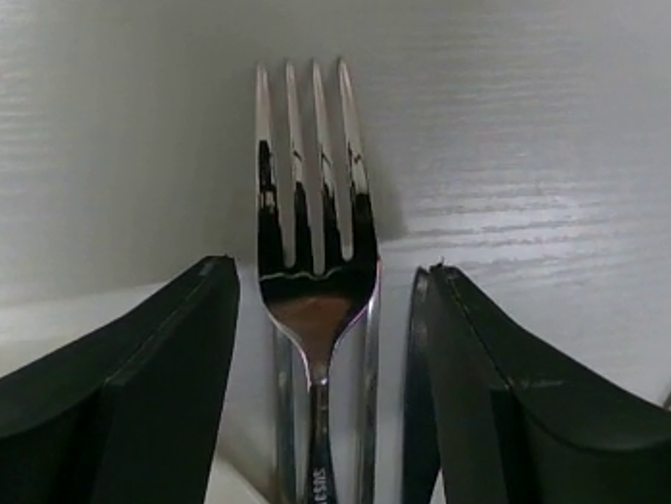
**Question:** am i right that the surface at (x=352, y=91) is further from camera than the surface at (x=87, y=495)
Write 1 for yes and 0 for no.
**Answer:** 1

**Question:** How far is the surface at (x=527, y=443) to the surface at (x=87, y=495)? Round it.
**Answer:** Approximately 4 centimetres.

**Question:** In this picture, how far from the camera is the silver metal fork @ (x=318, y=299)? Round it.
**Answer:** The camera is 15 centimetres from the silver metal fork @ (x=318, y=299).

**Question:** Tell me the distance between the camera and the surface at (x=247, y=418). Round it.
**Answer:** Maybe 17 centimetres.

